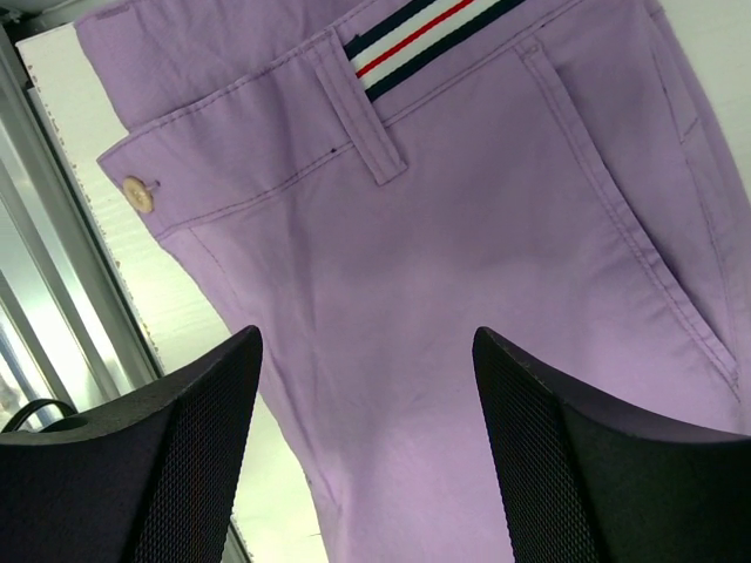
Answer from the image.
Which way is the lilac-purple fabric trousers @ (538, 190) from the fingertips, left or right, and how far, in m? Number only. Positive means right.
0.063
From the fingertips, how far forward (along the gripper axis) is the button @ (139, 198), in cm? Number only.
5.9
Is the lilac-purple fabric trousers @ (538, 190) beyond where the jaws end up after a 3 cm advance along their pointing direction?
Yep.
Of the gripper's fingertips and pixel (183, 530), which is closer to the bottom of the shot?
Pixel (183, 530).
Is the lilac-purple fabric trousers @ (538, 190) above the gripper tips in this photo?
Yep.
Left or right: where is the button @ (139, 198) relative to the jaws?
left
